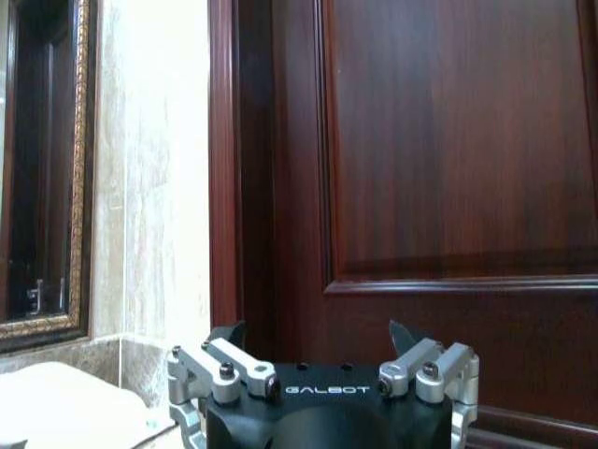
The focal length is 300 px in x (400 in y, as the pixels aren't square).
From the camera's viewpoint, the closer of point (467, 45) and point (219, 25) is point (467, 45).
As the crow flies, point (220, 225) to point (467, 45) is 49.5 cm.
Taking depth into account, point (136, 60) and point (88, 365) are 65.1 cm apart.
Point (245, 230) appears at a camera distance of 60.5 cm.
